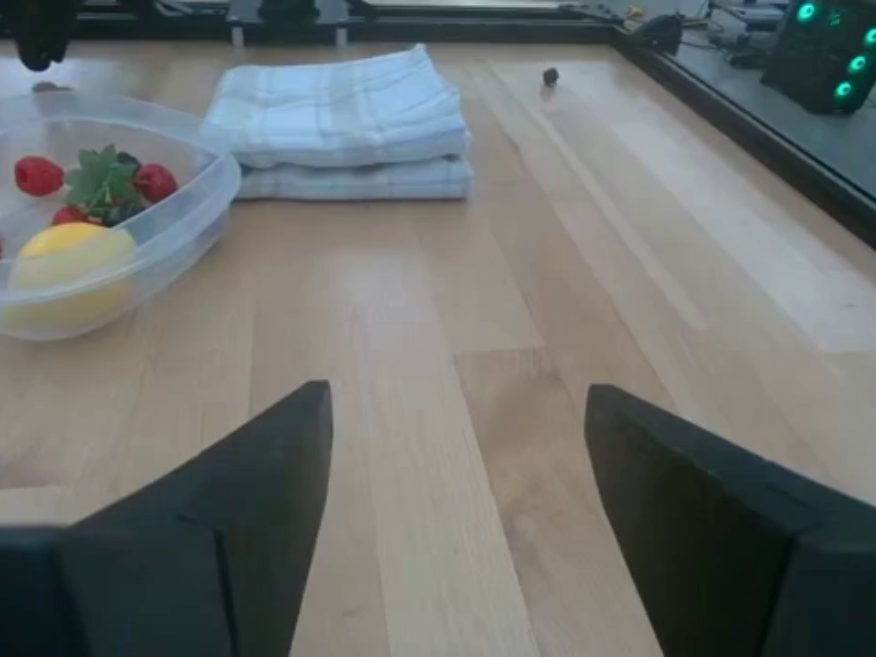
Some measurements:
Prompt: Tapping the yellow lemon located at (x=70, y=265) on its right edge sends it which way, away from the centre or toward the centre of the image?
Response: away from the centre

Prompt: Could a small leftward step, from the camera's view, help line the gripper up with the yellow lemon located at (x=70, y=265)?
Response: yes

